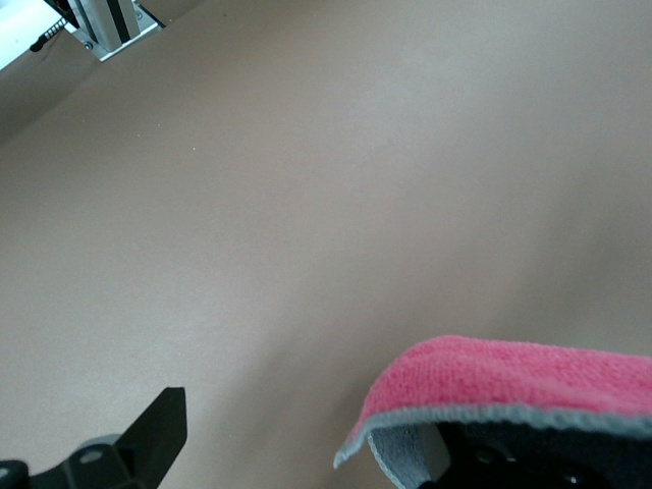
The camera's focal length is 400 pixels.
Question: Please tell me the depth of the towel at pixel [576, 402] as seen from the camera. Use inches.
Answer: about 4.4 inches

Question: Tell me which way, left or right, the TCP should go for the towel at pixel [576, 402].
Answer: right

